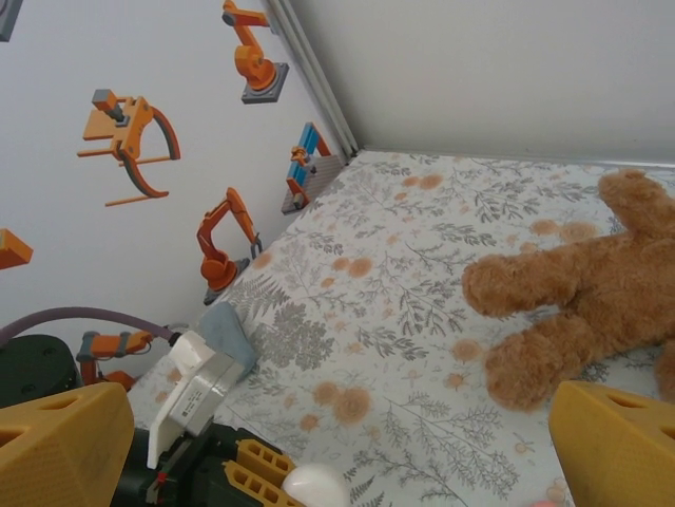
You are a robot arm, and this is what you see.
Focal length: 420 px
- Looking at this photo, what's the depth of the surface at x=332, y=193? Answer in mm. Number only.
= 829
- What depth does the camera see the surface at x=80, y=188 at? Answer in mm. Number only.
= 637
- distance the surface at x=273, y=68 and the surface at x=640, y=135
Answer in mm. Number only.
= 625
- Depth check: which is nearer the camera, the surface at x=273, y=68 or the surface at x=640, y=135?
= surface at x=640, y=135
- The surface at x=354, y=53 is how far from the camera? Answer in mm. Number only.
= 802
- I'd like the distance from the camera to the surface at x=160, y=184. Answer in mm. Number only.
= 715
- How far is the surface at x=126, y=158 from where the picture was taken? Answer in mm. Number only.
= 670
